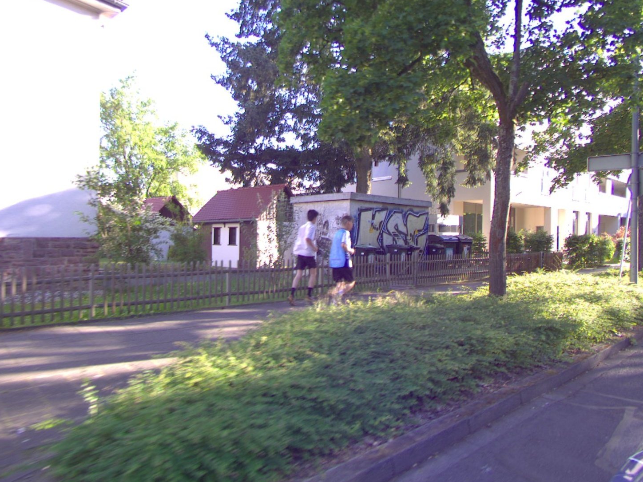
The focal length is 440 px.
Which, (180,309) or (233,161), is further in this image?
(233,161)

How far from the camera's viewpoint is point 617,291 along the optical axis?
29.9ft

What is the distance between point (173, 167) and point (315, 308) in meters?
36.9

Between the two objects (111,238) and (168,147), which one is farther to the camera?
(168,147)

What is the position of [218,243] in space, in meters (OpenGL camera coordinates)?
(-4.61, -0.11, -19.37)

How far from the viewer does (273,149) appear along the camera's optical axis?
864 inches

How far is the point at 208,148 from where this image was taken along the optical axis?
1952 centimetres

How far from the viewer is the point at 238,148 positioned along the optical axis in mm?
19614

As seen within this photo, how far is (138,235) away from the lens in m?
9.88

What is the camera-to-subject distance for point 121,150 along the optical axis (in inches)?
1481

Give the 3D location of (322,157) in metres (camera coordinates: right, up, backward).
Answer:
(0.01, 3.74, -20.65)

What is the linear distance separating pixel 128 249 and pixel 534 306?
31.7 feet

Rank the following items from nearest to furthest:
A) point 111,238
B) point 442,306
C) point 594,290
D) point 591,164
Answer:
point 442,306
point 594,290
point 111,238
point 591,164

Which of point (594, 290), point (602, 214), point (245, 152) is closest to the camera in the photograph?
point (594, 290)

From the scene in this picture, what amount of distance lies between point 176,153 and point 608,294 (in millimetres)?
41457

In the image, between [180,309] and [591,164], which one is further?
[591,164]

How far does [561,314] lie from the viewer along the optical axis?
21.5 ft

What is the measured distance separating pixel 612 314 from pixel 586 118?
311cm

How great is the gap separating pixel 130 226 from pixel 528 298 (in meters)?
8.27

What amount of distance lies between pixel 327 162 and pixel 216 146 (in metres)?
5.19

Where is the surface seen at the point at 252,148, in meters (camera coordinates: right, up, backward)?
(-3.33, 4.31, -21.10)

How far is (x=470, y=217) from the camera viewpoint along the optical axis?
92.0 ft

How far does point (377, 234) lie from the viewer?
15.9 metres
